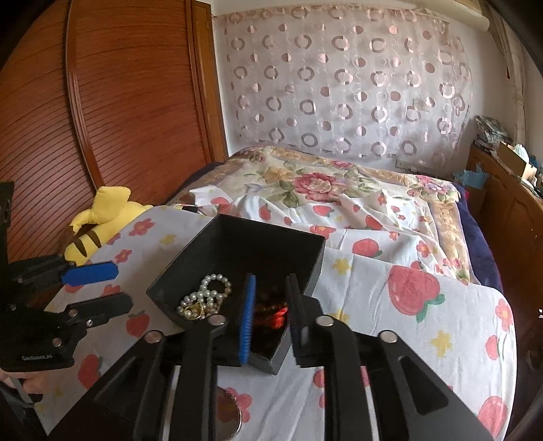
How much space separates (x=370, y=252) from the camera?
516 millimetres

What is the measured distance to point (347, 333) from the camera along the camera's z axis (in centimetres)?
6.8

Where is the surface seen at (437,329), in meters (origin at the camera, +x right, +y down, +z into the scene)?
(0.179, 0.109, 0.151)

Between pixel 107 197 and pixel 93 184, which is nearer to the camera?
pixel 107 197

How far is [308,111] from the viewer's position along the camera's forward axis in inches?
64.96

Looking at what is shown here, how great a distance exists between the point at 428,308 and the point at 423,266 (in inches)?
12.90

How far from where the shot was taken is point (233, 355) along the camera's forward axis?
6.4 cm

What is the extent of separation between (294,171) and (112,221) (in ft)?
2.87

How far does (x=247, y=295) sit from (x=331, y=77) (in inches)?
74.83

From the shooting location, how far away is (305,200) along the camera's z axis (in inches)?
33.40

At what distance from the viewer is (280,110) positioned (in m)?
1.74

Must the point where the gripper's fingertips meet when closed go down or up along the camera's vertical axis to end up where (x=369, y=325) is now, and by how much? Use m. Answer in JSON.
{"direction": "down", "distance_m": 0.060}

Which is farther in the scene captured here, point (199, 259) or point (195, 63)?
point (195, 63)

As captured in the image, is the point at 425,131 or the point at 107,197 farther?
the point at 425,131

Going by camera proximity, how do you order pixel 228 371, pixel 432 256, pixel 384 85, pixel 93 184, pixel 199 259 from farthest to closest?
pixel 384 85 > pixel 93 184 > pixel 432 256 > pixel 199 259 > pixel 228 371

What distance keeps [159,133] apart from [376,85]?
1638 millimetres

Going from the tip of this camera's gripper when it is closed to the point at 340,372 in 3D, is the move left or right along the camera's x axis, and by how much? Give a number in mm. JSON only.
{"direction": "right", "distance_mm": 20}

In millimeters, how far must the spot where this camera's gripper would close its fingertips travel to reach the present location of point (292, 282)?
24

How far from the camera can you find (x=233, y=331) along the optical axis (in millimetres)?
75

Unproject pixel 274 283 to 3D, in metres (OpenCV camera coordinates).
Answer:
(0.004, 0.059, 0.220)

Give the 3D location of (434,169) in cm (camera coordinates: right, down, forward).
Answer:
(147.9, -54.0, 140.3)

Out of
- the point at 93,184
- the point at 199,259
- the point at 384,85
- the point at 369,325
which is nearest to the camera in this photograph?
the point at 369,325

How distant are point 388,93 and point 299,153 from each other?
1.02m

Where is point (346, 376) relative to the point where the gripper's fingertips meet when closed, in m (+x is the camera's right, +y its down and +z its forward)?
(0.022, 0.008, -0.080)

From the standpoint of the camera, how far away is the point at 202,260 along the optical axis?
22.4 cm

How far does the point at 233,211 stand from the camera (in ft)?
2.15

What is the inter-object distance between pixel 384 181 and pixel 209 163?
1029mm
